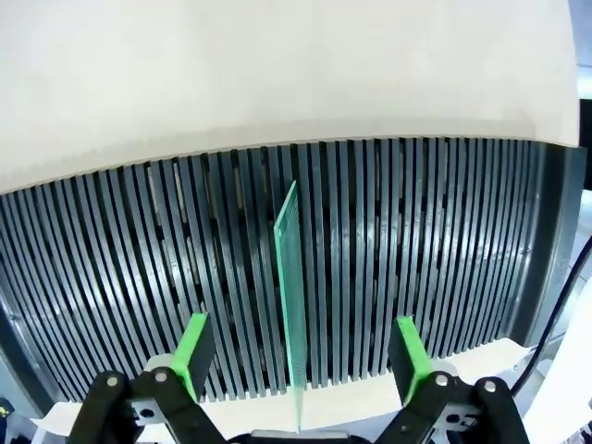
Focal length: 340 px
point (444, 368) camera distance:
4 inches
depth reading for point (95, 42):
6 inches
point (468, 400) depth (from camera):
3 inches
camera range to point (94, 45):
6 inches
